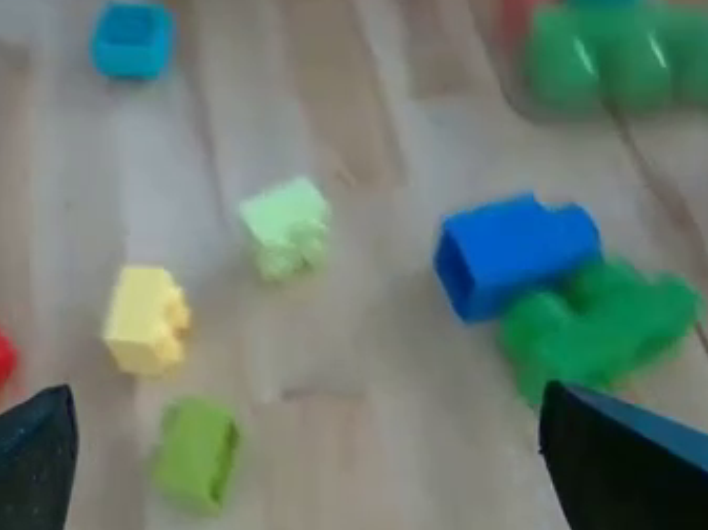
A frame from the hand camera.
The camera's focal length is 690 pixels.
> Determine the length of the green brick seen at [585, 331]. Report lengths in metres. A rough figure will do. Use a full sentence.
At its longest, the green brick seen at [585, 331] measures roughly 0.07 meters.
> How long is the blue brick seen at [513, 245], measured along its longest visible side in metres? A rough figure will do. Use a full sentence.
The overall length of the blue brick seen at [513, 245] works out to 0.06 meters.
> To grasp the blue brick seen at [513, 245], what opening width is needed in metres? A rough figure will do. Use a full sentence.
A gripper closing on the blue brick seen at [513, 245] needs an opening of about 0.04 meters.
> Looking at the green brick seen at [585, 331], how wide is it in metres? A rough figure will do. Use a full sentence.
The estimated width of the green brick seen at [585, 331] is 0.04 meters.
